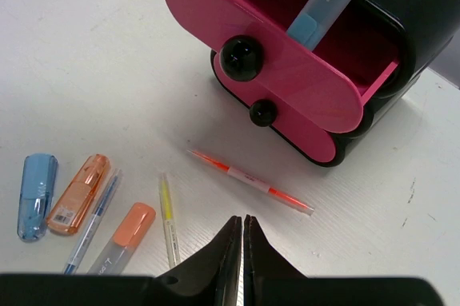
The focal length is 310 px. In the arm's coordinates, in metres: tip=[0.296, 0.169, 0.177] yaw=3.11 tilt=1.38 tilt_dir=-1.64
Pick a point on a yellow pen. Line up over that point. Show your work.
Yellow pen: pixel (168, 216)
Going straight down, the gripper lands at: (219, 288)
Offset right in the image ≈ -0.054 m
Offset up in the image ≈ 0.065 m
Image right, in the arm's axes = (cos(yaw), sin(yaw)) = (cos(3.11), sin(3.11)) = (-1.000, 0.032)
Image up, in the arm's axes = (-sin(yaw), cos(yaw)) = (-0.032, -1.000)
Move = offset right · image right + offset up · image up = -0.054 · (-1.000, 0.032) + 0.065 · (-0.032, -1.000) = (0.052, -0.067) m
New position = tip + move = (0.296, 0.169) + (0.052, -0.067) = (0.348, 0.102) m
Distance to move = √(0.052² + (-0.067)²) = 0.085 m
Lined up before the move (within 0.02 m)? 0.085 ≥ 0.02, so no
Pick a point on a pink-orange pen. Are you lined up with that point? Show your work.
Pink-orange pen: pixel (290, 200)
Going straight down, the gripper lands at: (219, 288)
Offset right in the image ≈ 0.071 m
Offset up in the image ≈ 0.093 m
Image right, in the arm's axes = (cos(yaw), sin(yaw)) = (cos(3.11), sin(3.11)) = (-1.000, 0.032)
Image up, in the arm's axes = (-sin(yaw), cos(yaw)) = (-0.032, -1.000)
Move = offset right · image right + offset up · image up = 0.071 · (-1.000, 0.032) + 0.093 · (-0.032, -1.000) = (-0.074, -0.091) m
New position = tip + move = (0.296, 0.169) + (-0.074, -0.091) = (0.222, 0.078) m
Distance to move = √((-0.074)² + (-0.091)²) = 0.117 m
Lined up (within 0.02 m)? 0.117 ≥ 0.02, so no
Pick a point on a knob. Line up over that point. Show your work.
Knob: pixel (242, 52)
Going straight down, the gripper lands at: (219, 288)
Offset right in the image ≈ -0.003 m
Offset up in the image ≈ 0.121 m
Image right, in the arm's axes = (cos(yaw), sin(yaw)) = (cos(3.11), sin(3.11)) = (-1.000, 0.032)
Image up, in the arm's axes = (-sin(yaw), cos(yaw)) = (-0.032, -1.000)
Move = offset right · image right + offset up · image up = -0.003 · (-1.000, 0.032) + 0.121 · (-0.032, -1.000) = (-0.001, -0.121) m
New position = tip + move = (0.296, 0.169) + (-0.001, -0.121) = (0.295, 0.048) m
Distance to move = √((-0.001)² + (-0.121)²) = 0.121 m
Lined up before the move (within 0.02 m)? 0.121 ≥ 0.02, so no
